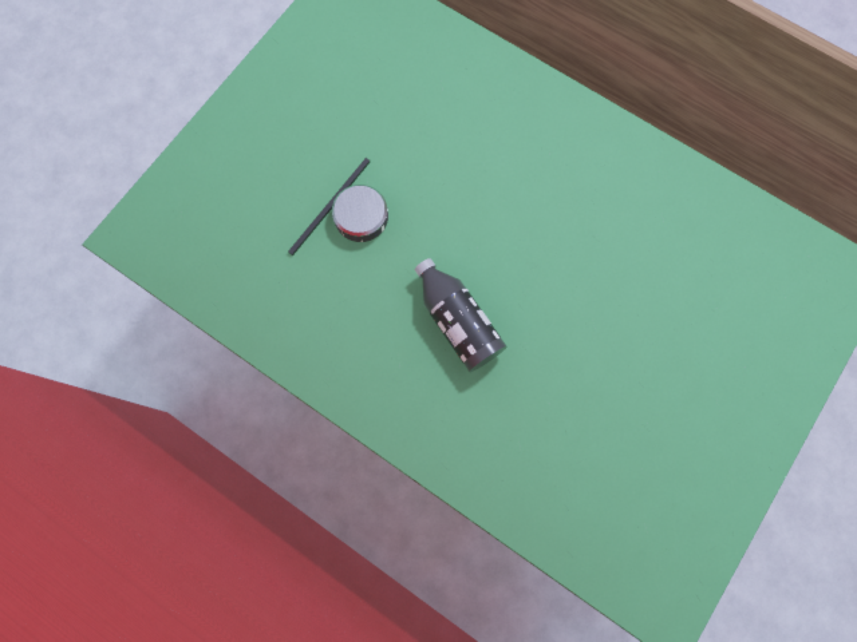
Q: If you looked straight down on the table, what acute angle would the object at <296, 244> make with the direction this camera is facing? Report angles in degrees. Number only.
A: 36
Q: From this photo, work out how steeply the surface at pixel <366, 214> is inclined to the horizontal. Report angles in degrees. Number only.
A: 0
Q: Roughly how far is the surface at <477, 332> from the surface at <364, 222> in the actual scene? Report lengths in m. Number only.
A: 0.245
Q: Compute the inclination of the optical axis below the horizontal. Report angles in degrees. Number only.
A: 76
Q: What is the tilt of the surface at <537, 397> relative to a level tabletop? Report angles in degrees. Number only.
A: 0
